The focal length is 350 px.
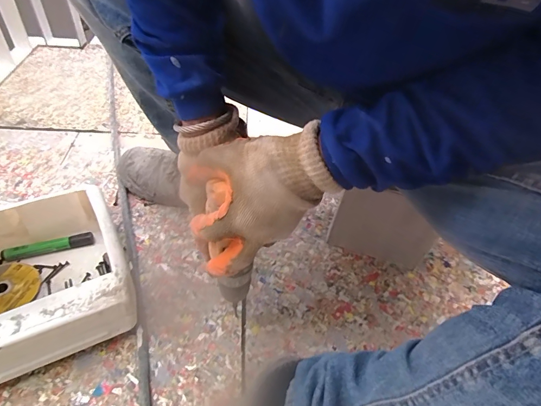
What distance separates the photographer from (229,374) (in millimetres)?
450

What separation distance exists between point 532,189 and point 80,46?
1.171m

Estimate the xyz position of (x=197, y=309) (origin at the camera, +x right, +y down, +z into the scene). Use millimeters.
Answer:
(-106, 155, 510)

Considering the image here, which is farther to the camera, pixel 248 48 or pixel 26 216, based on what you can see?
pixel 26 216

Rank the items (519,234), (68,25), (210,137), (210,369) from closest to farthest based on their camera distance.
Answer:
(519,234), (210,137), (210,369), (68,25)

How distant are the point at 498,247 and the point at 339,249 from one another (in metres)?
0.359

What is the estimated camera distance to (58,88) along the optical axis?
0.864m

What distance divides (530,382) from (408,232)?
1.156 feet

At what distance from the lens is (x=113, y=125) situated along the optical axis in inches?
30.01

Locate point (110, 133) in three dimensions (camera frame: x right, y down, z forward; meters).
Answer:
(-0.342, -0.148, 0.746)

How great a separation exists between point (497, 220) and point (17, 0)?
1.259 metres

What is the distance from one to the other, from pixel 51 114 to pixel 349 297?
2.454ft

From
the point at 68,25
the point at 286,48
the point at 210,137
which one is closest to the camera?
the point at 286,48

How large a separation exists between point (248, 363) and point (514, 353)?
33.6 cm

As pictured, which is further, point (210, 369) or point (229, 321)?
point (229, 321)

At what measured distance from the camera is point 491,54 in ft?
0.775

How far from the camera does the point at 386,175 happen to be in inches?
10.77

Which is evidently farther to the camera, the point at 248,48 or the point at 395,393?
the point at 248,48

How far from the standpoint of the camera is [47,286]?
0.493 metres

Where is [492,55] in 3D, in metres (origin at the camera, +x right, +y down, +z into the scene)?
(0.144, -0.096, 0.236)

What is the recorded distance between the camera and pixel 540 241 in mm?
227

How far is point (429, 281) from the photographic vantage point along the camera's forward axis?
1.898ft

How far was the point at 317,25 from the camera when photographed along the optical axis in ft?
0.776
